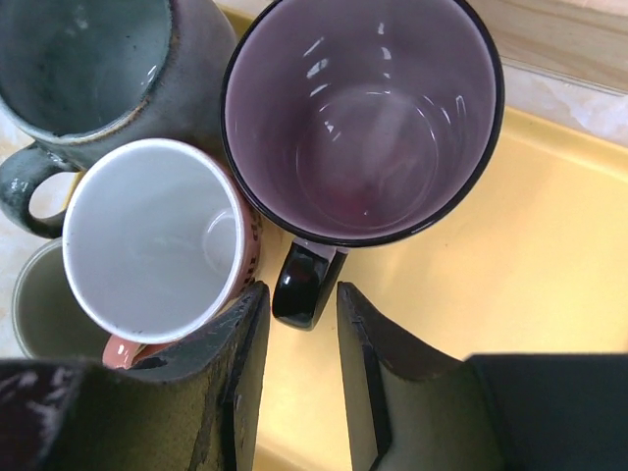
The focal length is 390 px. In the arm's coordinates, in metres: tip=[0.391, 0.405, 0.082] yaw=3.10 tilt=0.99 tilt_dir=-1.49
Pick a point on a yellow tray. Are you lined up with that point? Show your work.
Yellow tray: at (522, 272)
Going straight down, the gripper lands at: (304, 290)
Error right in the picture: about 0.099 m
Error up in the picture: about 0.008 m
Picture right, in the arm's axes = (cos(yaw), sin(yaw)) = (cos(3.10), sin(3.10)) = (-0.999, 0.042)
Picture up, in the arm's axes = (-sin(yaw), cos(yaw)) = (-0.042, -0.999)
Move = error right * picture right + error up * picture up = 0.099 * (-0.999, 0.042) + 0.008 * (-0.042, -0.999) = (-0.099, -0.004) m
New position = tip + move = (0.391, 0.405) + (-0.099, -0.004) = (0.292, 0.401) m
Length of the move = sqrt((-0.099)^2 + (-0.004)^2) = 0.099 m
Lined up (within 0.02 m)? 0.099 >= 0.02, so no
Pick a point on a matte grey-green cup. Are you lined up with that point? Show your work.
Matte grey-green cup: at (101, 76)
Going straight down, the gripper lands at: (304, 290)
Error right in the picture: about -0.113 m
Error up in the picture: about 0.107 m
Picture right, in the arm's axes = (cos(yaw), sin(yaw)) = (cos(3.10), sin(3.10)) = (-0.999, 0.042)
Picture up, in the arm's axes = (-sin(yaw), cos(yaw)) = (-0.042, -0.999)
Move = error right * picture right + error up * picture up = -0.113 * (-0.999, 0.042) + 0.107 * (-0.042, -0.999) = (0.108, -0.112) m
New position = tip + move = (0.391, 0.405) + (0.108, -0.112) = (0.499, 0.293) m
Length of the move = sqrt(0.108^2 + (-0.112)^2) = 0.156 m
Lined up (within 0.02 m)? 0.156 >= 0.02, so no
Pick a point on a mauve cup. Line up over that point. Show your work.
Mauve cup: at (363, 105)
Going straight down, the gripper lands at: (304, 290)
Error right in the picture: about 0.021 m
Error up in the picture: about 0.091 m
Picture right, in the arm's axes = (cos(yaw), sin(yaw)) = (cos(3.10), sin(3.10)) = (-0.999, 0.042)
Picture up, in the arm's axes = (-sin(yaw), cos(yaw)) = (-0.042, -0.999)
Move = error right * picture right + error up * picture up = 0.021 * (-0.999, 0.042) + 0.091 * (-0.042, -0.999) = (-0.025, -0.090) m
New position = tip + move = (0.391, 0.405) + (-0.025, -0.090) = (0.366, 0.315) m
Length of the move = sqrt((-0.025)^2 + (-0.090)^2) = 0.093 m
Lined up already (within 0.02 m)? 0.093 >= 0.02, so no
